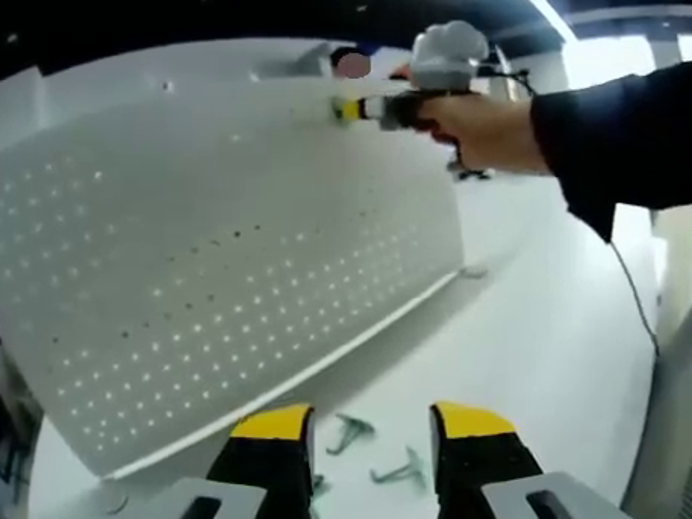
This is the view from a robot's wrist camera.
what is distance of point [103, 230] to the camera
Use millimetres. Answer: ~241mm
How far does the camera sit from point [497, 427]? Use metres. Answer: ~0.079m
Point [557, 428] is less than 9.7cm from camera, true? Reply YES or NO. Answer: NO
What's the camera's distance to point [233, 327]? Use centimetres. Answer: ~33.8cm
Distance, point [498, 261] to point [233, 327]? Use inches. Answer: ~20.6in
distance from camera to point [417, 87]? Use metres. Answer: ~0.284m
